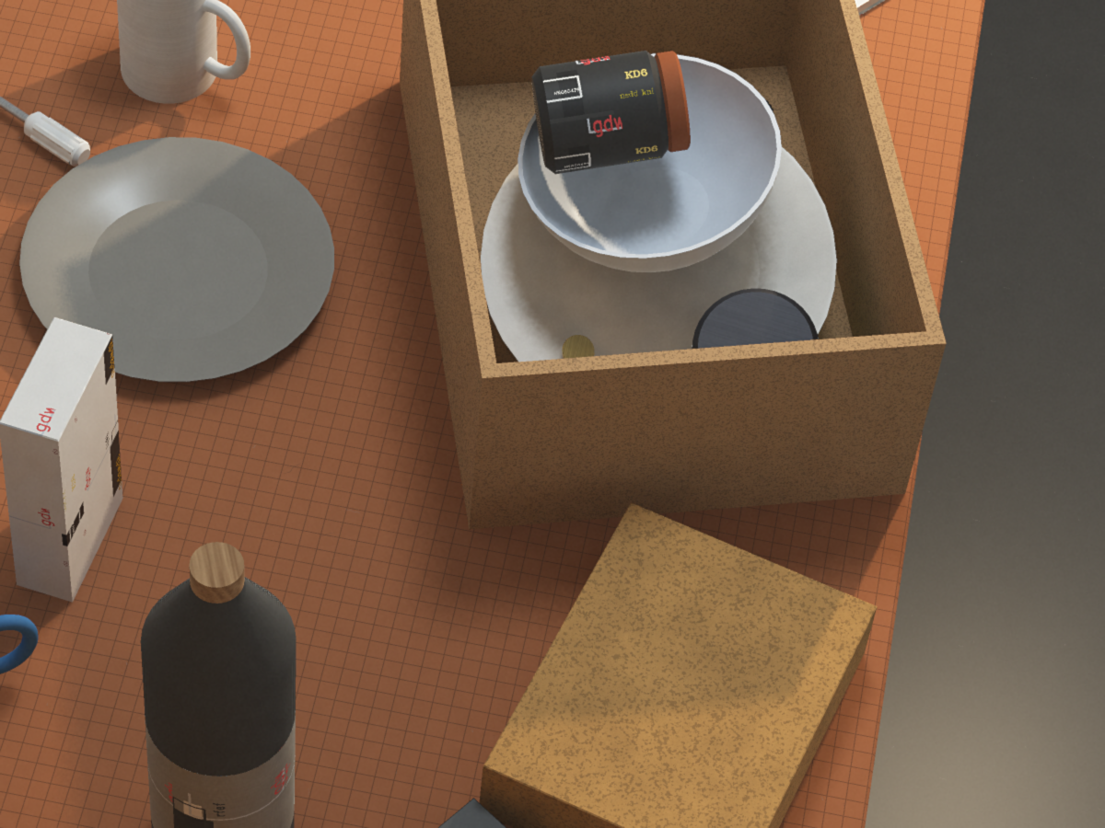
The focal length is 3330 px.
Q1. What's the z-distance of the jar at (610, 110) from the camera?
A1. 222 centimetres

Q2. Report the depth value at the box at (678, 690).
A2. 210 centimetres

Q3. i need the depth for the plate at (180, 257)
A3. 234 centimetres

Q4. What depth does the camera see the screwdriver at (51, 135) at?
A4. 238 centimetres

